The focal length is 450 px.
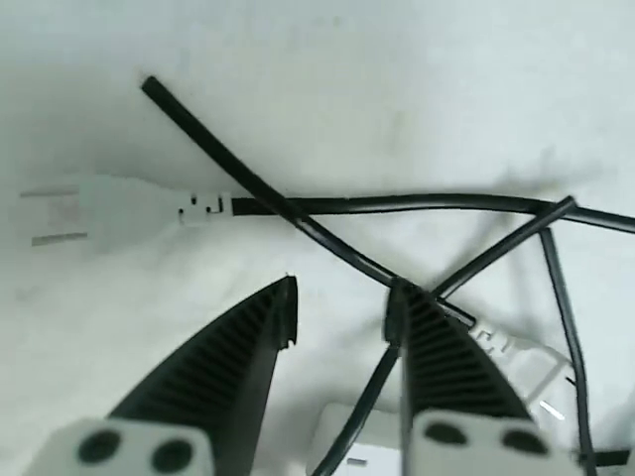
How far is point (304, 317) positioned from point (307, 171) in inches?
2.02

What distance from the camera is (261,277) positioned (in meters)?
0.15

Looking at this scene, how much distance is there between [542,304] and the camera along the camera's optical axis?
180 millimetres

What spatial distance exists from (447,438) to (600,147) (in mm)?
148

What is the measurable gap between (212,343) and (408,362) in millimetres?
44

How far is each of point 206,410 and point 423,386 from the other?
4.2cm

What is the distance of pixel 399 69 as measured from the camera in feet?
0.49

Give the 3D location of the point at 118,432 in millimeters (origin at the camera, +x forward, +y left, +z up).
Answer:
(75, 32, -33)

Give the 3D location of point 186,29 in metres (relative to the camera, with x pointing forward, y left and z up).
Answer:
(0.134, 0.037, 0.060)

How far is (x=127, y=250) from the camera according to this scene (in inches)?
5.51

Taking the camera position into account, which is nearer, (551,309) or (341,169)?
(341,169)

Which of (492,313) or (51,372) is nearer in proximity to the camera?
(51,372)

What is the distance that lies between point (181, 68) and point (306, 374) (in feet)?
0.36

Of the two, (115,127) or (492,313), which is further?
(492,313)

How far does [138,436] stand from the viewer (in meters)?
0.07

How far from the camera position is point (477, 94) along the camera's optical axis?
0.16m

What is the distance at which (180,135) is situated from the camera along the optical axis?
0.14m

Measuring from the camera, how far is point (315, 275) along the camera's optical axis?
15.6 cm

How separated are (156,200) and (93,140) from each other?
24 mm

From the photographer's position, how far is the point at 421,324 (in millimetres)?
110

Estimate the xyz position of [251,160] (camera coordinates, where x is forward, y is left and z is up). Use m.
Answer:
(0.144, 0.019, 0.023)
